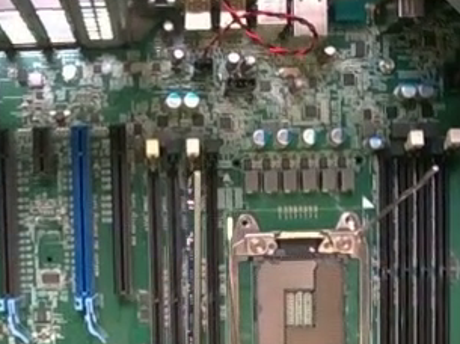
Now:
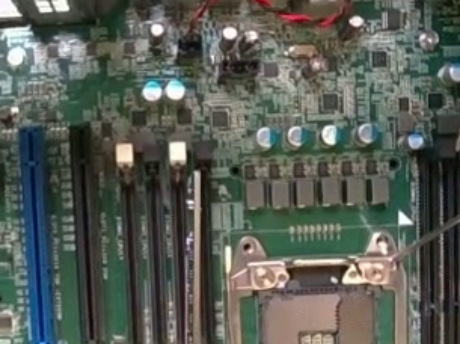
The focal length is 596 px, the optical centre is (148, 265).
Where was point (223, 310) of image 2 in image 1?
[226, 271]
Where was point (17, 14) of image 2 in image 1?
[72, 39]
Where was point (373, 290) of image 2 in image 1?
[342, 257]
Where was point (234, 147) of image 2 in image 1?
[236, 144]
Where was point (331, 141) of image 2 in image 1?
[310, 141]
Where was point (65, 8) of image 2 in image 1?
[110, 36]
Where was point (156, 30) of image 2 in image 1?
[177, 54]
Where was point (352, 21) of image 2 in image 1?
[327, 50]
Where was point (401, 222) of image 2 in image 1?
[365, 205]
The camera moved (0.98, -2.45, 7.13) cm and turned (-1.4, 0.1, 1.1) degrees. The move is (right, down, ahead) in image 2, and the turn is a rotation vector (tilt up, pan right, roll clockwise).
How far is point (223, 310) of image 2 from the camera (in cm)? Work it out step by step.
In image 1: (226, 271)
Lens distortion: small
Corrected for the turn = (226, 271) rotated by (1.4, -0.1, -1.1) degrees = (225, 255)
Disparity in y = 255 - 310 = -55 px
Pixels from centre = 255 - 265 = -10 px
Depth = (focal length × move down - pixels from centre × move ahead) / disparity = (596 × (-2.45) - (-10) × 7.13) / (-55) = (-1460.2 - (-71.3)) / (-55) = -1388.9 / (-55) = 25.3 cm
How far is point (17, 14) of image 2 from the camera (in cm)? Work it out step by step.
In image 1: (72, 39)
Lens distortion: small
Corrected for the turn = (72, 39) rotated by (1.4, -0.1, -1.1) degrees = (66, 24)
Disparity in x = 66 - 17 = 49 px
Pixels from centre = 66 - 148 = -82 px
Depth = (focal length × move right - pixels from centre × move ahead) / disparity = (596 × 0.98 - (-82) × 7.13) / 49 = (584.08 - (-584.66)) / 49 = 1168.74 / 49 = 23.9 cm
